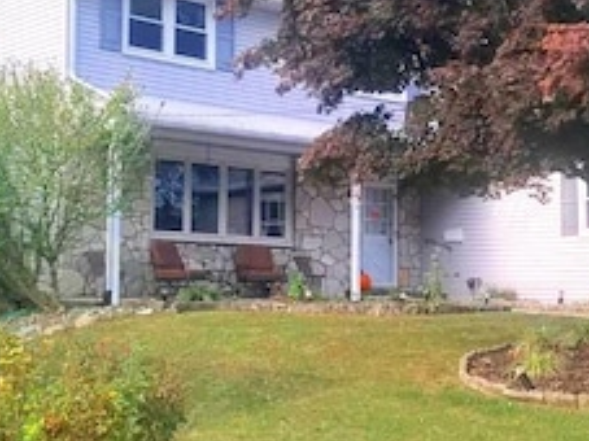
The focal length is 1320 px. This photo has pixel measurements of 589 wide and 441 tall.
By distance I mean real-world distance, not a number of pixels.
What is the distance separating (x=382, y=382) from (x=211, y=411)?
1.62 m

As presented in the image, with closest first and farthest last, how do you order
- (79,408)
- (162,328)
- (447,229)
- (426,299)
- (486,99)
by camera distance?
(79,408)
(486,99)
(162,328)
(426,299)
(447,229)

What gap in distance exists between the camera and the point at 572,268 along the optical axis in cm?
2002

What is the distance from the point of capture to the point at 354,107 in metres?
21.6

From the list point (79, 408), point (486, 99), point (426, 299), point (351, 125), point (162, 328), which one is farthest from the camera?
point (426, 299)

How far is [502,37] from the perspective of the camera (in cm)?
1012

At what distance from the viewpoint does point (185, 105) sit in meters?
19.8

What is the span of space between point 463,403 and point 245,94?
11.2 metres

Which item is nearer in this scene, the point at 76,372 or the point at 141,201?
the point at 76,372

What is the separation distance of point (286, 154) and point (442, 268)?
370 cm

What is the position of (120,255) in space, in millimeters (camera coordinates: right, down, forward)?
(-2379, 477, 18558)

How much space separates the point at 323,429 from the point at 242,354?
361 cm

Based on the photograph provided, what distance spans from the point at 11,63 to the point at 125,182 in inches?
113

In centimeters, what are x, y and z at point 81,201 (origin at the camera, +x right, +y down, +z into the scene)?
(-257, -24, 1642)

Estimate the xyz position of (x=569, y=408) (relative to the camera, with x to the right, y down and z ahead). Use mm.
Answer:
(2123, 1455, 10105)

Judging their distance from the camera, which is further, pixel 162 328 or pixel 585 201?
pixel 585 201

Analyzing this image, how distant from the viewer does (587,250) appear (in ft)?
64.8

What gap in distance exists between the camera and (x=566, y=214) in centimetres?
2014

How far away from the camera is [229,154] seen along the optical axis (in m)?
20.1

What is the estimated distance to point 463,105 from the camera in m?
10.2

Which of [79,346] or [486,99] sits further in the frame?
[486,99]

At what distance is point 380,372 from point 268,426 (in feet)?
7.53

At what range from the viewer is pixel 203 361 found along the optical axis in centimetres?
1262
